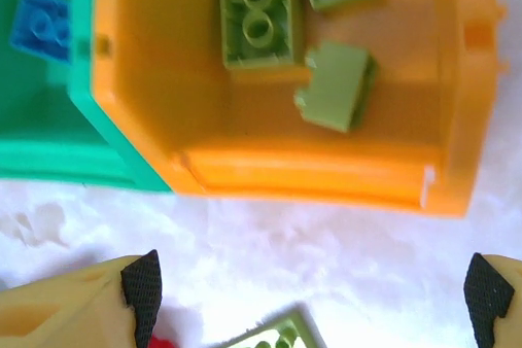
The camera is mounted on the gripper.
the blue lego at (42, 31) L/R of the fingertips: Left.
tool tip to the blue lego at (42, 31) along axis: 142 mm.
the blue lego at (42, 31) vertical offset from gripper line, tool frame: Up by 24 mm.
